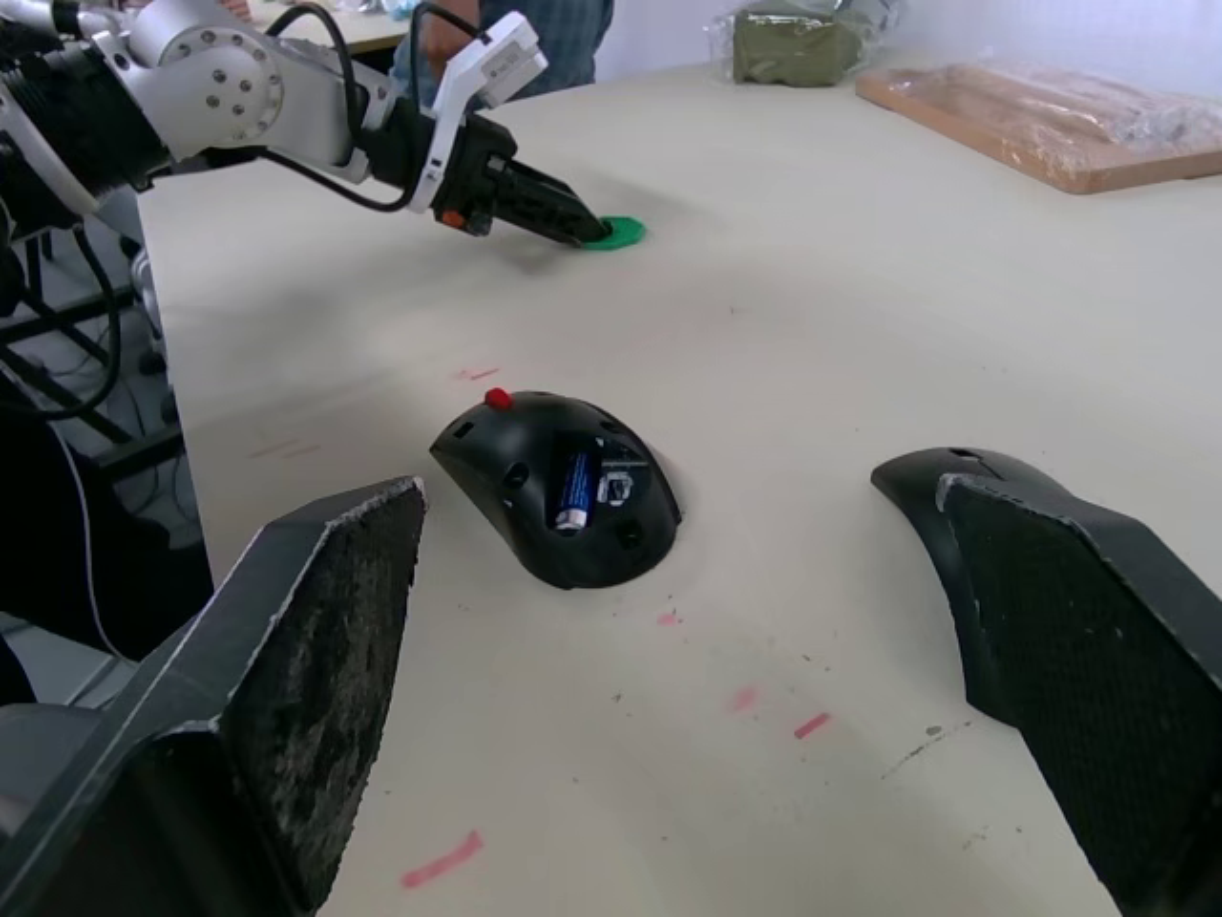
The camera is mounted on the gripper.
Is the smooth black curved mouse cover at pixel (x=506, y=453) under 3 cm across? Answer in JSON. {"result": false}
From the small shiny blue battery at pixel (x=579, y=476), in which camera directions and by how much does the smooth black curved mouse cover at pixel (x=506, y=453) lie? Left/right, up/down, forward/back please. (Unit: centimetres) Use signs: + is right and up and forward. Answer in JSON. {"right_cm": -2.6, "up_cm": 0.8, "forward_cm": 0.9}
